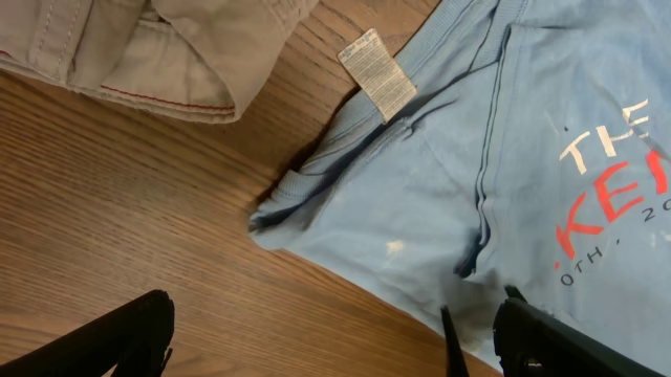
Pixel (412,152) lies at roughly 8.7 inches from the camera.
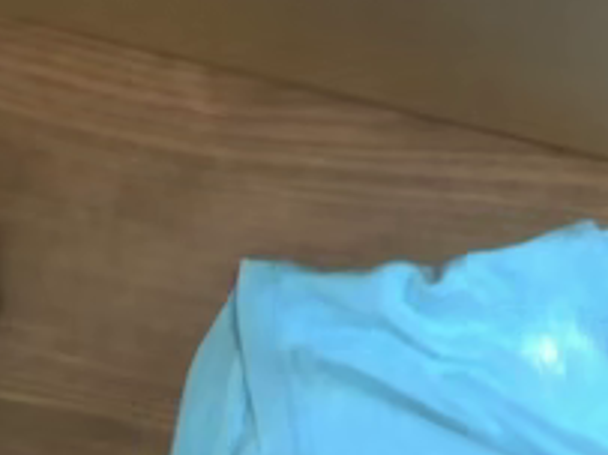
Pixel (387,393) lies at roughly 16.0 inches from the camera.
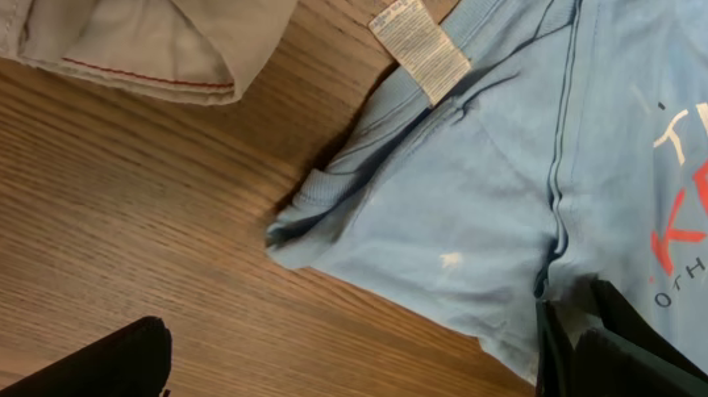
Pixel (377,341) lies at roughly 10.7 inches from the camera.
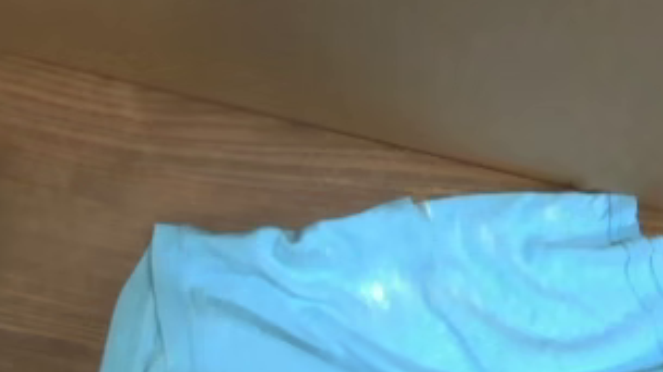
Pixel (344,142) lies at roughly 18.2 inches from the camera.
